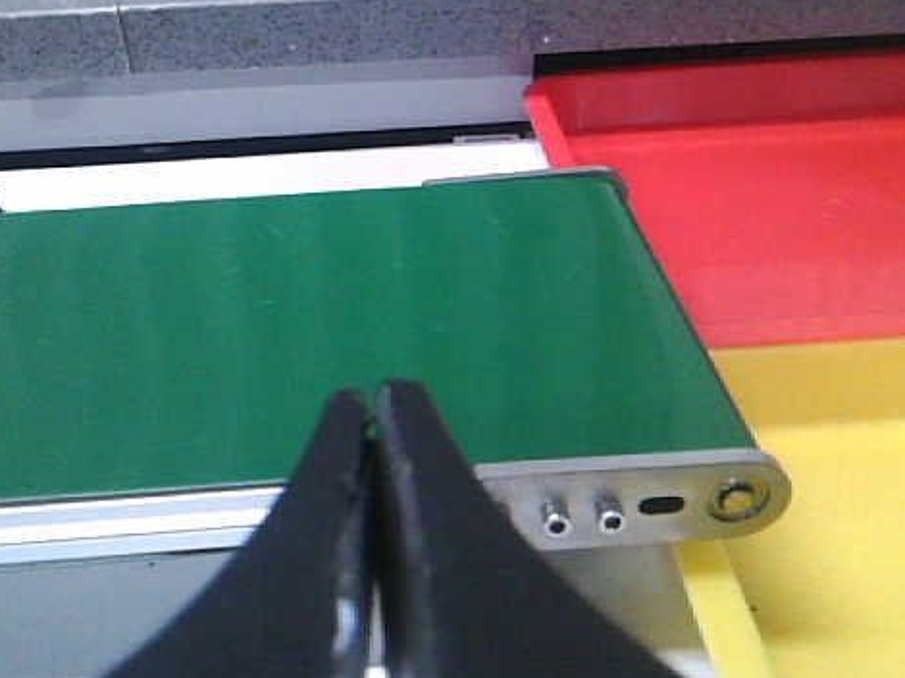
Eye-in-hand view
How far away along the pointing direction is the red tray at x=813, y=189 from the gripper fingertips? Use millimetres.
357 mm.

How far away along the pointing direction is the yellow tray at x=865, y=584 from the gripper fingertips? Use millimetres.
128 mm.

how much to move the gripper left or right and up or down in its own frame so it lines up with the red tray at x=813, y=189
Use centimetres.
Right: 21.8 cm; down: 9.3 cm.

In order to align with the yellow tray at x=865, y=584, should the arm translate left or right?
Right.

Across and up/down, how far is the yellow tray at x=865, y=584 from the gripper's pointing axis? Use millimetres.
Right: 142 mm; down: 134 mm.

